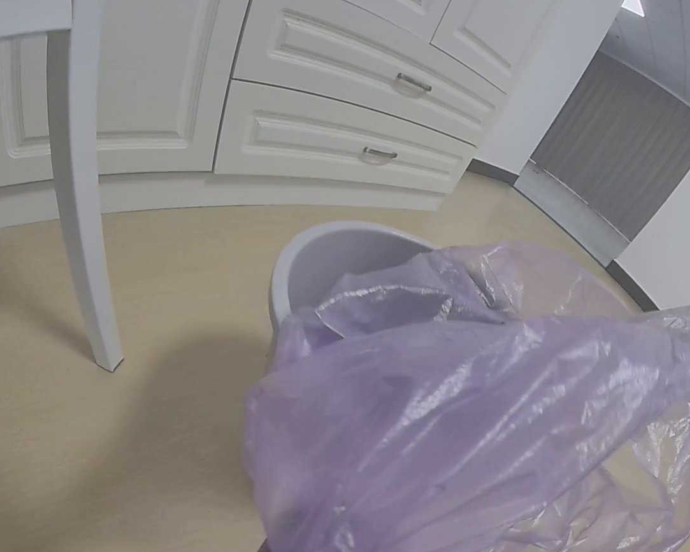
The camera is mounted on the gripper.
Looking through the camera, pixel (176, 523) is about 9.2 inches away.
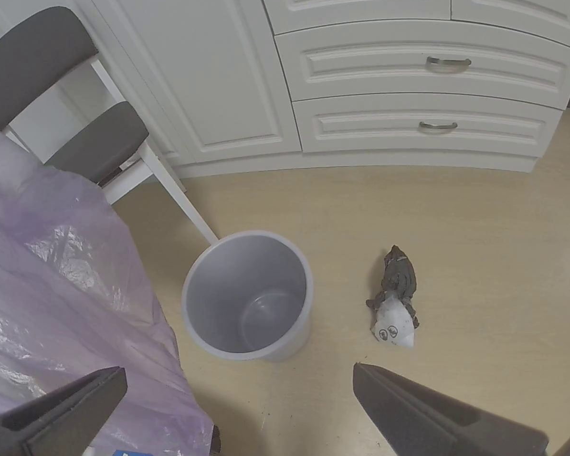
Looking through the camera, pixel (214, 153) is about 33.3 inches away.
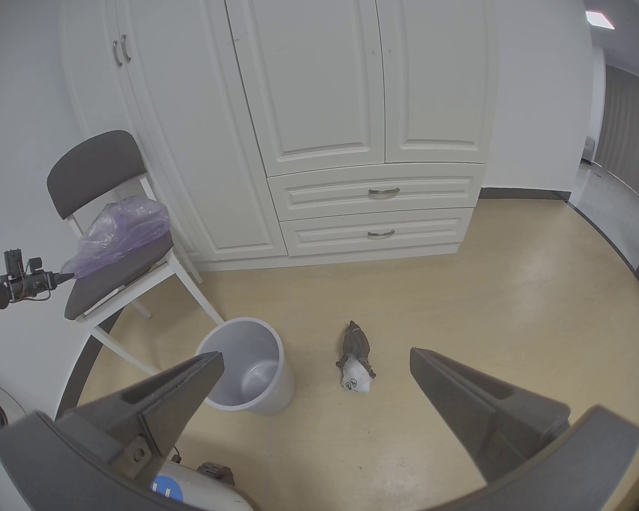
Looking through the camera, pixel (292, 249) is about 34.5 inches away.
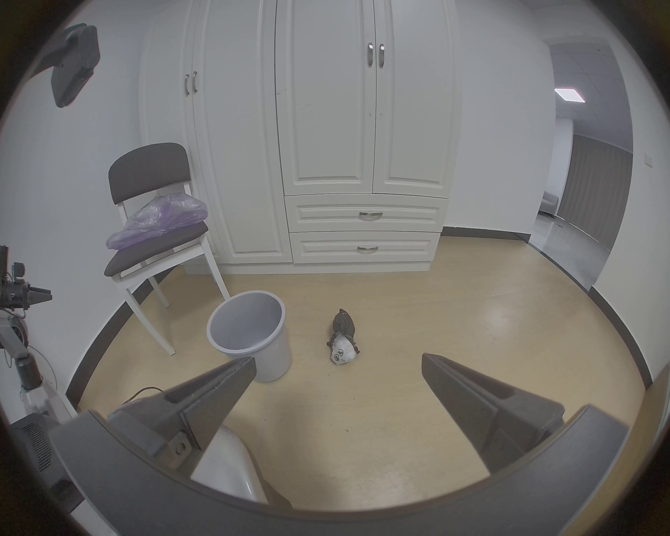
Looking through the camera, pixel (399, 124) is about 23.6 inches away.
